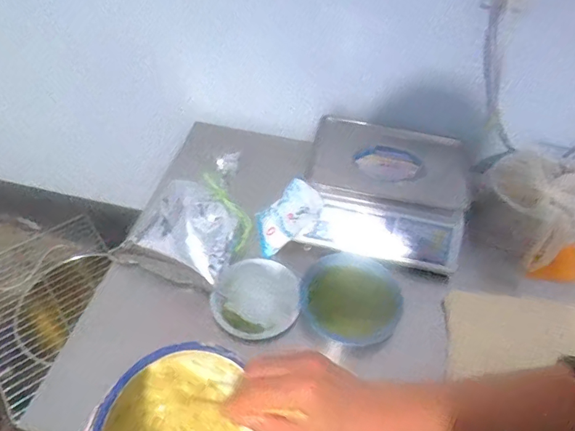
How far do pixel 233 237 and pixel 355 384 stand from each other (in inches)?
20.60

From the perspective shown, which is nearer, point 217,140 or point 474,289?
point 474,289

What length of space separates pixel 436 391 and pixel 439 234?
0.558 metres

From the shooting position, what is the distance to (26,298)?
1337 millimetres

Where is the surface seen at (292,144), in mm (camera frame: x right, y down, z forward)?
(13, -196, 1251)

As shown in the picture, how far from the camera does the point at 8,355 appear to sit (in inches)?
48.36

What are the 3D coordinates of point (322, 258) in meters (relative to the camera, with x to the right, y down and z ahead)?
(0.071, 0.089, 0.929)

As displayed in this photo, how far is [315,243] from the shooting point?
0.931 m

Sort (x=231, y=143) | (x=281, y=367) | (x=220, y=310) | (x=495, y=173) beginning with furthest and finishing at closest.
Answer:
(x=231, y=143)
(x=495, y=173)
(x=220, y=310)
(x=281, y=367)

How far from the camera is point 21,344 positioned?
1.253 m

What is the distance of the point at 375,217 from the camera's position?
943 millimetres

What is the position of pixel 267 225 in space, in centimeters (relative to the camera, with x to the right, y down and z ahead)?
(-4.3, 2.1, 95.1)

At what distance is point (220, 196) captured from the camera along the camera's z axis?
903 mm

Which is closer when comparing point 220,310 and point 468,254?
point 220,310

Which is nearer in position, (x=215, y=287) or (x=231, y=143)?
(x=215, y=287)

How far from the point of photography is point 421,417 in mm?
402

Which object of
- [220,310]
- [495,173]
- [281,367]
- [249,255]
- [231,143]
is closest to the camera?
[281,367]

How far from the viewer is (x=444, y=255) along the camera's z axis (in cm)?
96.4

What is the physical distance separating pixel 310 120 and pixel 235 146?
0.285 meters

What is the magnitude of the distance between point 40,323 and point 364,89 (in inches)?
43.16

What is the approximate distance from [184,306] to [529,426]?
626 millimetres

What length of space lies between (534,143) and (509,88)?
26.3 cm

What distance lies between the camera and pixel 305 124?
3.834 feet
